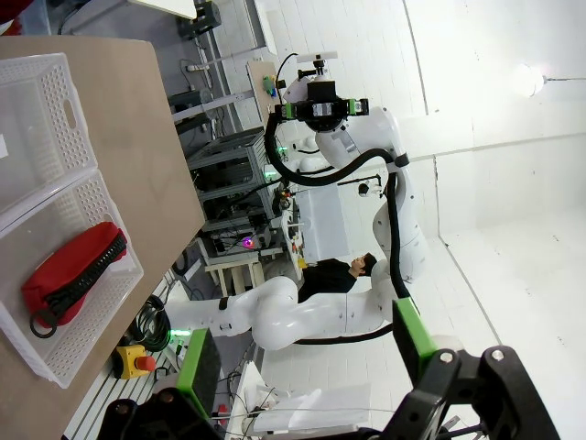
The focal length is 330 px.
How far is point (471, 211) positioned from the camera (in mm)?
4015

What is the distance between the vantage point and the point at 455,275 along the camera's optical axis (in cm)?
335.0

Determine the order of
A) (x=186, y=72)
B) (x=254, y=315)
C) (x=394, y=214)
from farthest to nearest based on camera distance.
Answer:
(x=186, y=72), (x=254, y=315), (x=394, y=214)

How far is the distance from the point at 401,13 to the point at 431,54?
1.957 feet

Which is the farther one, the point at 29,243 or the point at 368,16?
the point at 368,16

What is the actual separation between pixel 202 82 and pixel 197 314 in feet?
10.818

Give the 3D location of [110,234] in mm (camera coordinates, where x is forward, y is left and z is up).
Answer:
(485, 298, -16)

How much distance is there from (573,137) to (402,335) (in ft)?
16.948

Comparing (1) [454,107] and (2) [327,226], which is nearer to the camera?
(2) [327,226]

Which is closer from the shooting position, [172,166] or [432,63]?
[172,166]

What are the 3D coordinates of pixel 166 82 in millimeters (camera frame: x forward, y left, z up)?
(2647, 1144, 1266)

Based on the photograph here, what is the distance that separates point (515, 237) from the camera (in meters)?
3.596

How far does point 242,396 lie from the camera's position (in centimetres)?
109.2

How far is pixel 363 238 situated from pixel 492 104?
2.441 m

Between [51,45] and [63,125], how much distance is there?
0.183 metres

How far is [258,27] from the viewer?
313.6 centimetres

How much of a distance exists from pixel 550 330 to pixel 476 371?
10.115ft

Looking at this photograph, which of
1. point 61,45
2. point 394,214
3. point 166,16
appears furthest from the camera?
point 166,16

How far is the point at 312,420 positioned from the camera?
37.55 inches

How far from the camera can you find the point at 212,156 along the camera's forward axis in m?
2.381

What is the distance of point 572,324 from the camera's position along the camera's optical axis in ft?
6.745

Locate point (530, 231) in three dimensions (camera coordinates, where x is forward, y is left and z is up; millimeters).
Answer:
(3582, -3088, -89)

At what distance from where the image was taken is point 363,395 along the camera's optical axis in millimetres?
1107
